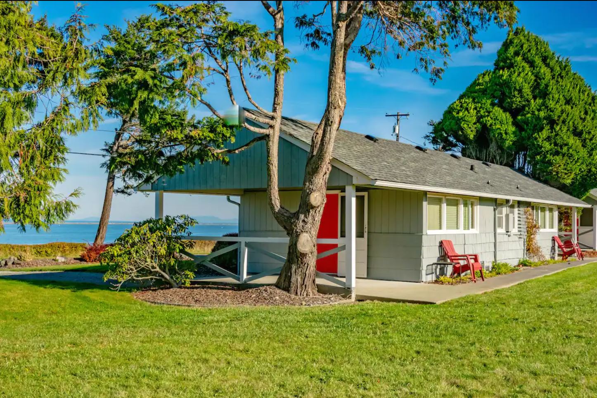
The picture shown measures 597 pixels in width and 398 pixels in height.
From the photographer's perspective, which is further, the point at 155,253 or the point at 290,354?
the point at 155,253

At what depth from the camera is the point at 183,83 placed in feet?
36.8

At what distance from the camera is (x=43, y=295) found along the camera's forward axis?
1164 centimetres

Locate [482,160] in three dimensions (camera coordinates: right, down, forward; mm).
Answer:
(11468, -2389, 34875)

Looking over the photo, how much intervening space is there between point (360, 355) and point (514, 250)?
14398mm

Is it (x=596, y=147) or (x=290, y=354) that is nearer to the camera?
(x=290, y=354)

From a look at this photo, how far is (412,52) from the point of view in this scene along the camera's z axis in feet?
45.2

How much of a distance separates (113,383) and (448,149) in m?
33.7

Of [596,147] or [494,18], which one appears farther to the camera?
[596,147]

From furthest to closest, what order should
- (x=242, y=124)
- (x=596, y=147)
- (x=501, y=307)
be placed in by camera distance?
(x=596, y=147) → (x=242, y=124) → (x=501, y=307)

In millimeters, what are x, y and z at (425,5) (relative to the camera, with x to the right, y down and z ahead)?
(2420, -3684, 10688)

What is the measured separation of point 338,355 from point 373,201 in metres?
8.62

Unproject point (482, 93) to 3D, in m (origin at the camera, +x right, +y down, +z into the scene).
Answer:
(10.99, -6.30, 33.56)

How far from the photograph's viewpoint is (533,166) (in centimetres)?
3083

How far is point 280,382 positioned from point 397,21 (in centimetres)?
937

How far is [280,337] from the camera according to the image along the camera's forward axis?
7750mm

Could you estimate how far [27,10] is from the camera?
12.1 m

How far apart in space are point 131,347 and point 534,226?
58.3 ft

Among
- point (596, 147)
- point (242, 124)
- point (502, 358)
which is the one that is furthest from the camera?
point (596, 147)

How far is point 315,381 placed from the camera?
227 inches

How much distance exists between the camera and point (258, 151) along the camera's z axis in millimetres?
14602

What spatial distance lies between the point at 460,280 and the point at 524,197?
6.54 metres

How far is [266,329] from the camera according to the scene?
8.34m
